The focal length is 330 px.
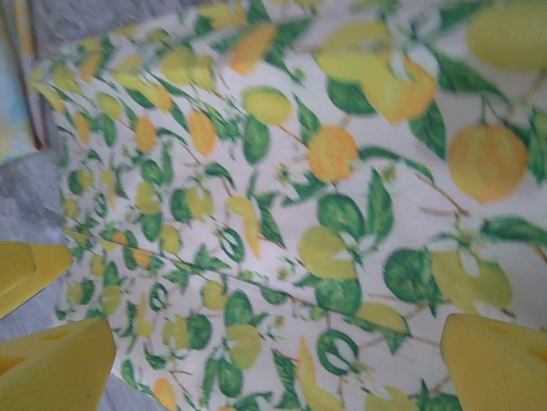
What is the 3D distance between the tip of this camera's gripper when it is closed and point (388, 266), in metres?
0.06

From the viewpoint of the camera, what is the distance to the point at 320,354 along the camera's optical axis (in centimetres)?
15.5

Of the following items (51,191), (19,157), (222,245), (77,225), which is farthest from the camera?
(19,157)

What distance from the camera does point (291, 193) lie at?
15.7 centimetres

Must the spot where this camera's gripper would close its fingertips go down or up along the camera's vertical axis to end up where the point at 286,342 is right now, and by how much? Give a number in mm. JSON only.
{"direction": "down", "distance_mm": 32}

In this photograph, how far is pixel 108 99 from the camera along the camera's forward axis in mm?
234

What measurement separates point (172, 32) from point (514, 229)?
19.8 centimetres

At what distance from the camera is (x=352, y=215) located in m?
0.14

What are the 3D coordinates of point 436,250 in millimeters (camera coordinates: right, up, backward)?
(59, -16, -122)

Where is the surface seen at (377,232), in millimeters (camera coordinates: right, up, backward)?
(41, -11, -134)

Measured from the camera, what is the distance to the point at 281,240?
0.16 metres

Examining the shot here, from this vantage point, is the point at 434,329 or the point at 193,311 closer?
the point at 434,329

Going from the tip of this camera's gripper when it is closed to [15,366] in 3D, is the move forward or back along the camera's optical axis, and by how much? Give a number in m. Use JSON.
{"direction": "back", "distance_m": 0.025}

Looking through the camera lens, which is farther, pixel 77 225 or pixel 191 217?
pixel 77 225

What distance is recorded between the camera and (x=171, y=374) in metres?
0.20

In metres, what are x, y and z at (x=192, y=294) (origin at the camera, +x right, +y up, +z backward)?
(-0.050, -0.055, -0.204)

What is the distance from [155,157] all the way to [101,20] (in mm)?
118

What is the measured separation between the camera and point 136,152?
0.23m

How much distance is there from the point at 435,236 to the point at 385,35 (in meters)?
0.08

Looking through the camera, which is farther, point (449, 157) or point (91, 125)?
point (91, 125)

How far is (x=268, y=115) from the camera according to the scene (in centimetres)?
15.6

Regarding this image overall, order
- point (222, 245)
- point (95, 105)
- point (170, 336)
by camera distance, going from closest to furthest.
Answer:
1. point (222, 245)
2. point (170, 336)
3. point (95, 105)

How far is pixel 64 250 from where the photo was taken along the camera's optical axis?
234 millimetres

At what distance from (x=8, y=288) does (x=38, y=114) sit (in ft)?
0.81

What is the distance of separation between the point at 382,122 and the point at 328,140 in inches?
0.94

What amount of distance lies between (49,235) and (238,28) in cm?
29.9

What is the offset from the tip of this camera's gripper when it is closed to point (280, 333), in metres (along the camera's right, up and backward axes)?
(0.002, -0.028, -0.074)
